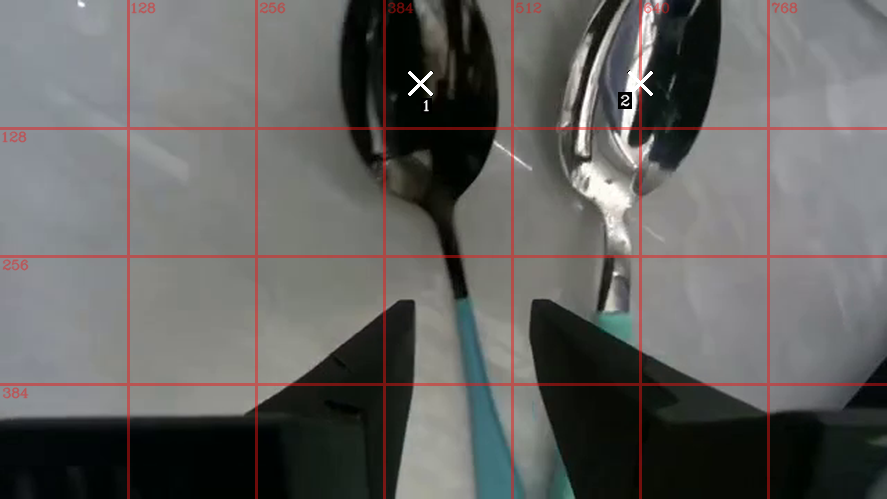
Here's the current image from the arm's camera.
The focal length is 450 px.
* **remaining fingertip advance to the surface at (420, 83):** 9 mm
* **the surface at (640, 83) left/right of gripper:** right
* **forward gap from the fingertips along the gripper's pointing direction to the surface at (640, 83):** 19 mm
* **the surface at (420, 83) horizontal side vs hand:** left
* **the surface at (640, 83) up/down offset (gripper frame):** up 55 mm
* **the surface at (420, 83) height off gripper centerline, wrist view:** up 55 mm
